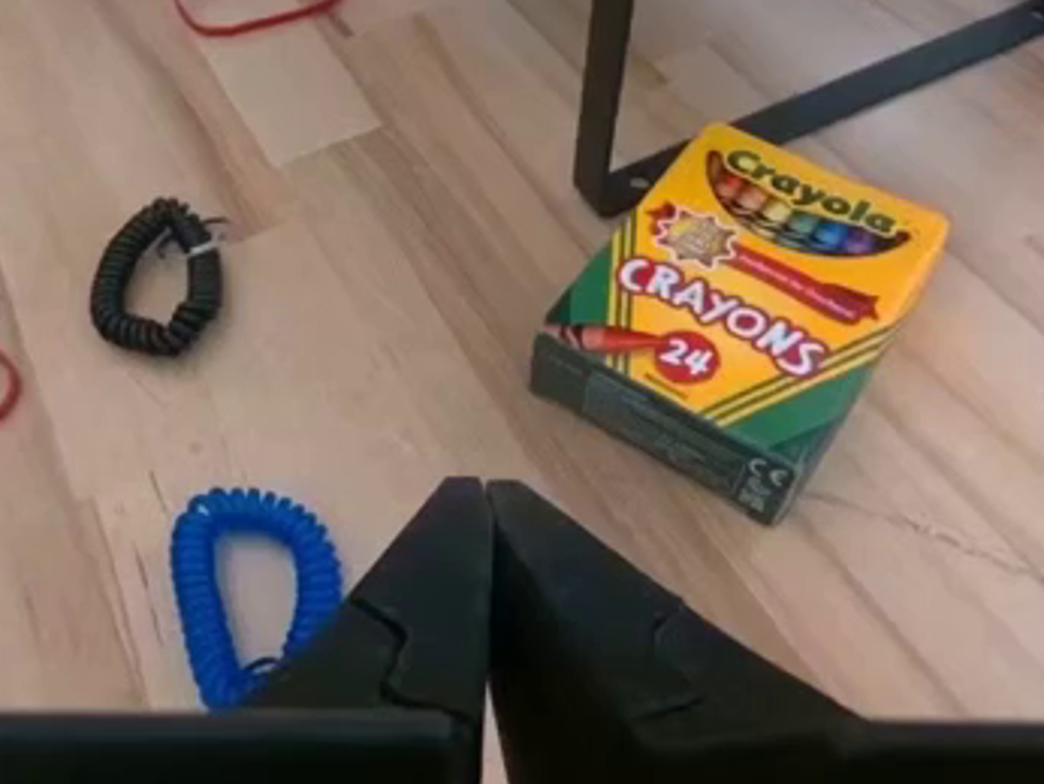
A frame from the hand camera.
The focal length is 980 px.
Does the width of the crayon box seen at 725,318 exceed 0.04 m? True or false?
True
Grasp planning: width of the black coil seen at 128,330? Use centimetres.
3.9 cm
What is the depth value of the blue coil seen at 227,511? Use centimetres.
24.6 cm
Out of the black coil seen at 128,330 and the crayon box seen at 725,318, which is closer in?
The crayon box
